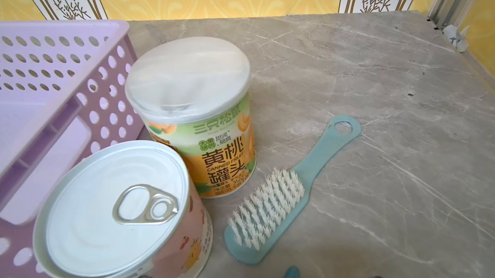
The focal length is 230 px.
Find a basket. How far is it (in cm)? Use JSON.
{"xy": [29, 106], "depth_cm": 26.4}
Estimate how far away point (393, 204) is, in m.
0.18
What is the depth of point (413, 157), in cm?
20.5
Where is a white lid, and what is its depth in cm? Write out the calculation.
Location: (187, 80)
Edges: (126, 95), (249, 64)
Size in the image = √((249 − 126)² + (95 − 64)²) = 127 px
True size ≈ 7.8 cm
Distance from the camera = focal length × true size / size in the image = 230 × 7.8 / 127 = 14.1 cm
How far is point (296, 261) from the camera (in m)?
0.16
